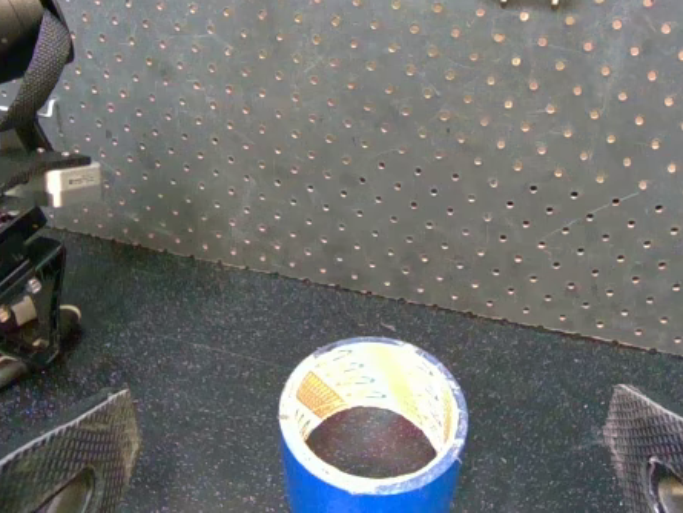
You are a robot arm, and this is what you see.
### Along the gripper's pointing direction, how far is the fingertip plane from the blue tape roll located at (375, 420)?
5.3 inches

